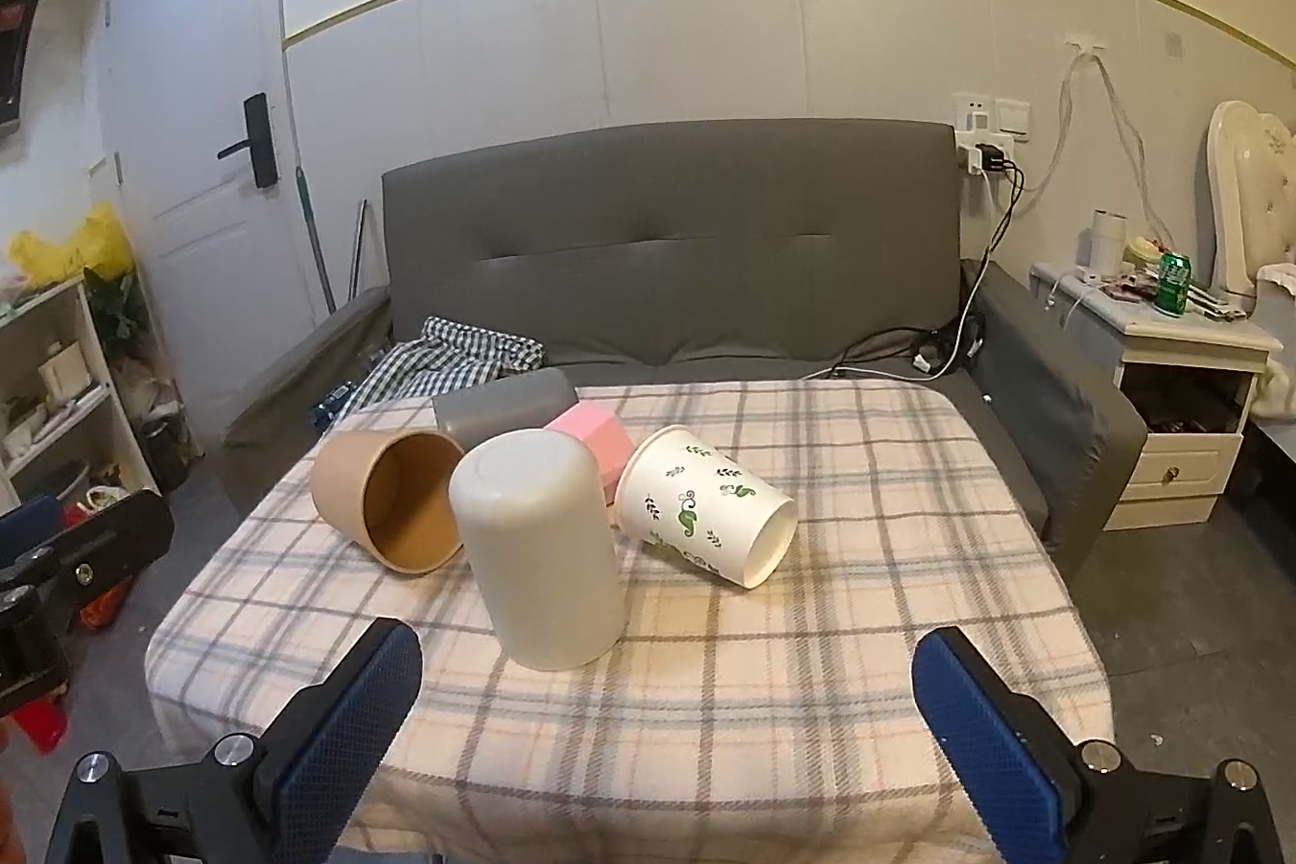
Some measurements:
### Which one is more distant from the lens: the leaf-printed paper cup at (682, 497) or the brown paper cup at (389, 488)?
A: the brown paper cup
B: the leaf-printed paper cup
A

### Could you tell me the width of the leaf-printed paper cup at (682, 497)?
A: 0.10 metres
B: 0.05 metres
B

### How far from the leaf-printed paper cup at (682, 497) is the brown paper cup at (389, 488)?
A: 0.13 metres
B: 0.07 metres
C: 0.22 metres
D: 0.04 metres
C

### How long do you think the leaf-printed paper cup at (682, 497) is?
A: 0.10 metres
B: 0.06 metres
A

